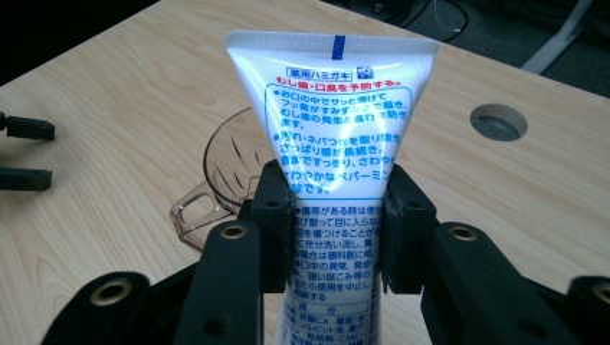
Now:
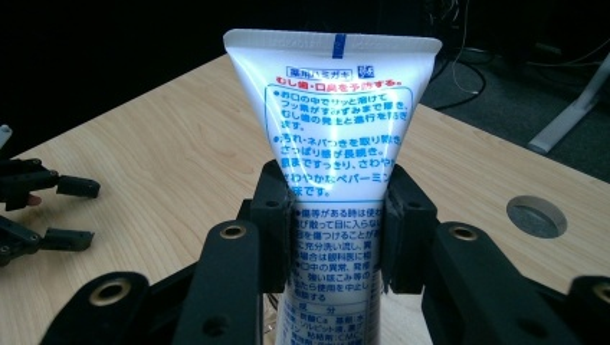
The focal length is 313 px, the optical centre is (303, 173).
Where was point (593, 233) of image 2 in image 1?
[551, 133]
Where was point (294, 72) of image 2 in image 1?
moved
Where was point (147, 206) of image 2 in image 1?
[107, 144]
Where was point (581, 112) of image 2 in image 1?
[563, 44]
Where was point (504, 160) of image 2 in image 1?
[470, 72]
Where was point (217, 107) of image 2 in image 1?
[176, 42]
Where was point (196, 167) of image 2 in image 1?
[156, 102]
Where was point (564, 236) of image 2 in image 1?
[524, 138]
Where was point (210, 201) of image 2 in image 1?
[172, 134]
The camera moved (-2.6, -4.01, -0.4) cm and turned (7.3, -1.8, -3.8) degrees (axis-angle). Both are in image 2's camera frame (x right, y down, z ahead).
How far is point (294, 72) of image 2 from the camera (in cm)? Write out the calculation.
Match in image 1: it moved, so can't triangulate
Depth ≈ 8.4 cm
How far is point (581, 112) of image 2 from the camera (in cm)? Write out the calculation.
Match in image 1: (563, 44)
Lens distortion: small
Without the rotation = (563, 44) rotated by (-7.3, 1.8, 3.8) degrees = (576, 103)
Parallax in y = 103 − 112 = -9 px, too small to triangulate
Depth ≈ 131.2 cm
